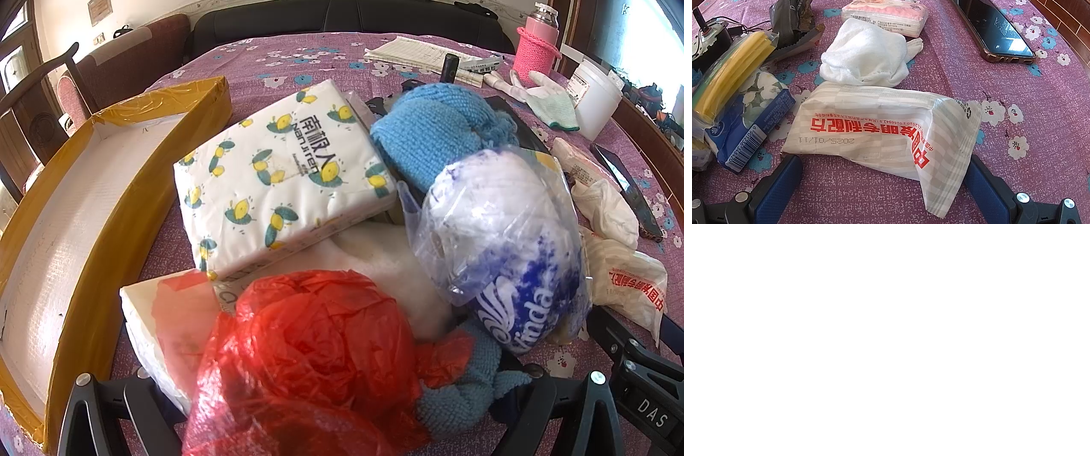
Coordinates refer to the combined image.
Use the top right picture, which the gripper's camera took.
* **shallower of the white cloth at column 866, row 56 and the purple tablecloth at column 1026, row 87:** white cloth
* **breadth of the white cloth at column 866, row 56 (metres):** 0.056
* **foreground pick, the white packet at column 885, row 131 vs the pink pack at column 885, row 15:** white packet
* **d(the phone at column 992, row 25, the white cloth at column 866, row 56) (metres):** 0.181
